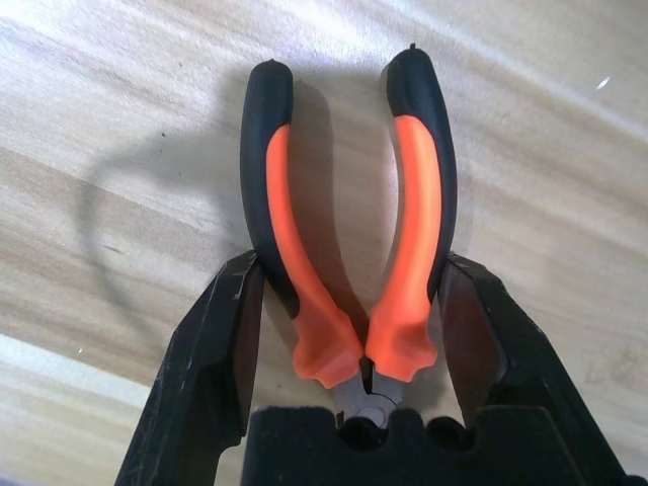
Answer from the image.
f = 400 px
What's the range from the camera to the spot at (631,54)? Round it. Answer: 11 cm
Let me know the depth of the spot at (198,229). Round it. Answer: 12 cm
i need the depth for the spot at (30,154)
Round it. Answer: 12 cm
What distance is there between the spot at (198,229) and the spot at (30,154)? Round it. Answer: 5 cm
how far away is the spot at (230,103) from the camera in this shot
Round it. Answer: 11 cm
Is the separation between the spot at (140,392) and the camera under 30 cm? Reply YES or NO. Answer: YES
